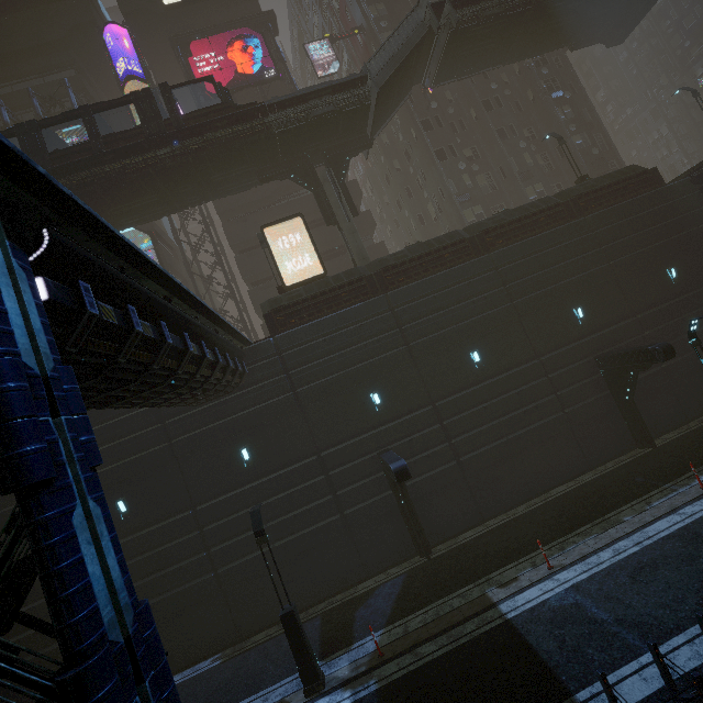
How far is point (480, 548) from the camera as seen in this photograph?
1462cm

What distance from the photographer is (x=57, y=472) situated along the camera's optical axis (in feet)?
12.0

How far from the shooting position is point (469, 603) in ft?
38.6

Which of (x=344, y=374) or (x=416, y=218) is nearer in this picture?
(x=344, y=374)

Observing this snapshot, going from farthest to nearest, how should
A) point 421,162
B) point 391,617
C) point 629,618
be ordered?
point 421,162 → point 391,617 → point 629,618

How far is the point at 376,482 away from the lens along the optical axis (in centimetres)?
1631

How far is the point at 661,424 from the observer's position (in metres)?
18.0

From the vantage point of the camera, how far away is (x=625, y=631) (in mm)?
8719

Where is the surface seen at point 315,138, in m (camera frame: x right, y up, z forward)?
(-2.20, 13.10, 21.67)

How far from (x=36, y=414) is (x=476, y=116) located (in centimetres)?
3842

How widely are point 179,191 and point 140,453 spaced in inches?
604

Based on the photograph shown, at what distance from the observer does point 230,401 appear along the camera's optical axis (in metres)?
16.4

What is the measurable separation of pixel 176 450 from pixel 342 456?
7.51m

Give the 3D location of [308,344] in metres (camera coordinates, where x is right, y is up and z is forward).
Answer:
(-2.10, 0.35, 17.05)

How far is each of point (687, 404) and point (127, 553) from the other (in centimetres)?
2783

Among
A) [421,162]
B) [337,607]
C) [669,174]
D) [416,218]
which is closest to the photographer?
[337,607]

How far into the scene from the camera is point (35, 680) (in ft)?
10.3

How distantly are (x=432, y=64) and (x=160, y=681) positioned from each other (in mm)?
32269

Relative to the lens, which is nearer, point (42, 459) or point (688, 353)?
point (42, 459)

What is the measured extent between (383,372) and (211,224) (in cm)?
2577

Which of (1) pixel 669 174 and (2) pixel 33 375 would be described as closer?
(2) pixel 33 375

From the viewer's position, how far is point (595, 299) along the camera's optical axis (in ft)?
61.3

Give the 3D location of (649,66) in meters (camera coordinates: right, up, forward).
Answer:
(43.32, 41.41, 51.06)
